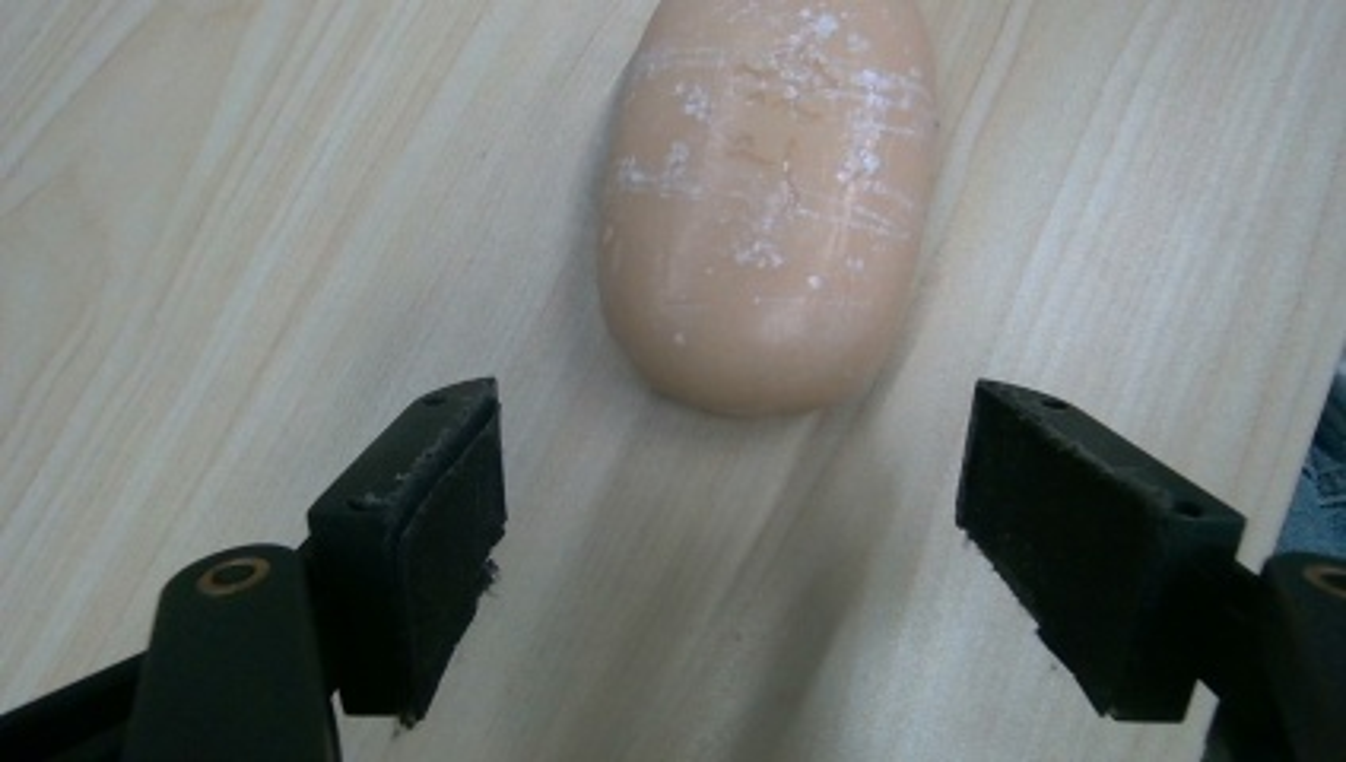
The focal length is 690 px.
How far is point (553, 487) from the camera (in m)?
0.135
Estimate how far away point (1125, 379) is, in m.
0.134
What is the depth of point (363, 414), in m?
0.139
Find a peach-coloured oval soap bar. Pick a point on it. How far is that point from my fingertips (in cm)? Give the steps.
Where the fingertips would meet: at (732, 427), depth ≈ 11.4 cm
Peach-coloured oval soap bar: at (772, 160), depth ≈ 11.5 cm
Forward = object depth − fingertip depth = 11.5 − 11.4 = 0.1 cm
Right of the fingertips ≈ 0.7 cm
Down from the fingertips ≈ -4.4 cm
Straight-line distance = √(forward² + right² + down²) = √(0.1² + 0.7² + (-4.4)²) = 4.5 cm
